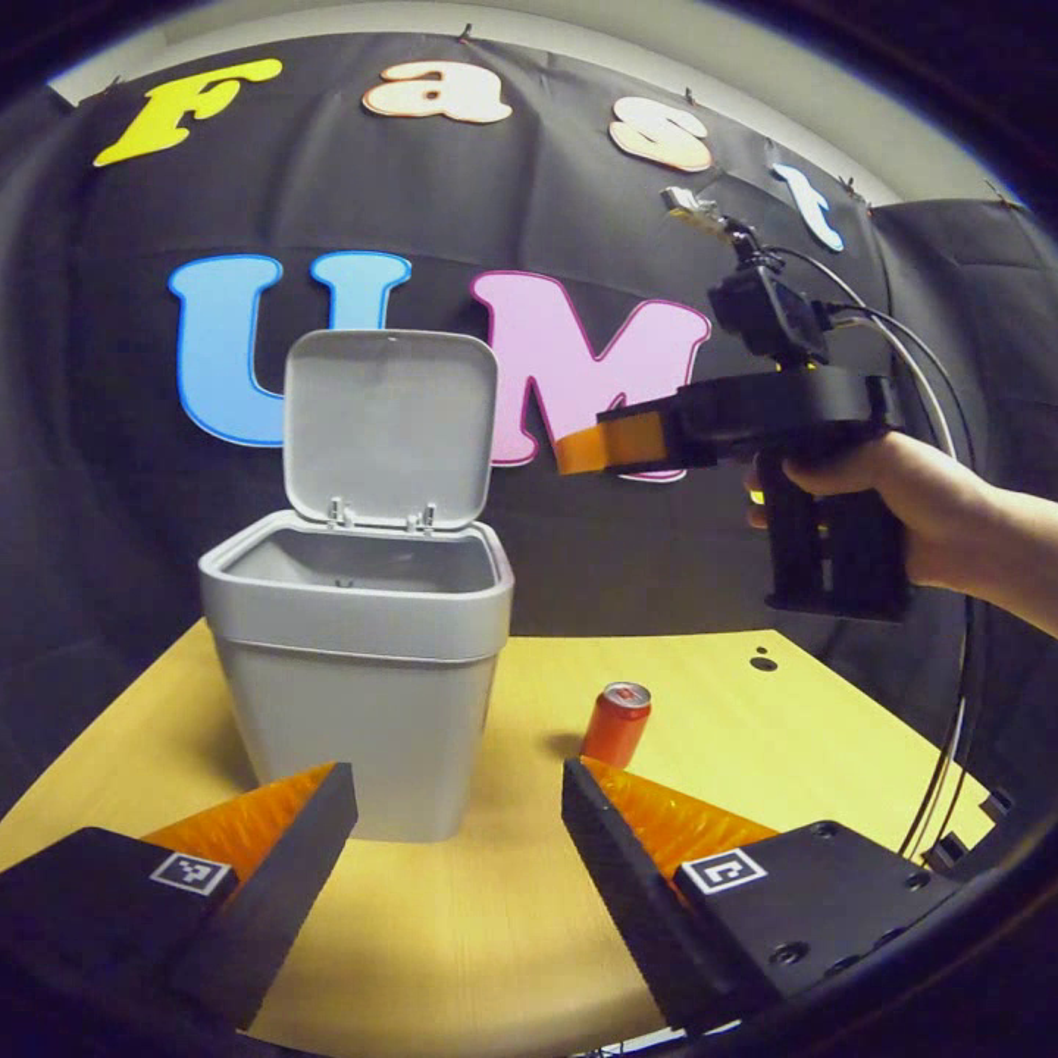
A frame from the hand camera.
If the picture were reflected across its vertical centre line, is the lid at [390, 391] then to the left or right of the can at [625, 703]?
(a) left
(b) right
b
Which would a vertical shutter slit moving right-to-left across the frame expose first, the lid at [390, 391] or the can at [625, 703]?
(a) the can
(b) the lid
a
